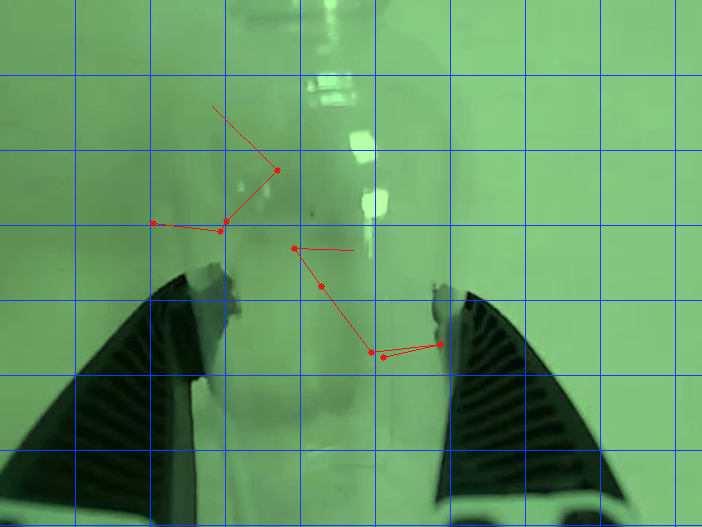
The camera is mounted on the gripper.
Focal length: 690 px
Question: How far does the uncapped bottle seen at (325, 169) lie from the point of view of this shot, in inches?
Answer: 5.4

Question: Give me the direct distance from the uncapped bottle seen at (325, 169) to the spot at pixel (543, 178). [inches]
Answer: 1.9

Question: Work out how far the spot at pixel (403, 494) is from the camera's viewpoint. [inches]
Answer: 6.6

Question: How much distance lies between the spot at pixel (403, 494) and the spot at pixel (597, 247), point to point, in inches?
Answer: 2.9

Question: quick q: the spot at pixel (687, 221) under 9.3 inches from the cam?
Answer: yes

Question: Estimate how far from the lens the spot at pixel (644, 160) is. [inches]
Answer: 6.0

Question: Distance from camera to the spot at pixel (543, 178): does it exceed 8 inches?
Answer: no

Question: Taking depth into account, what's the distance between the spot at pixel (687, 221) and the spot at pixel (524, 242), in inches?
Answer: 1.5

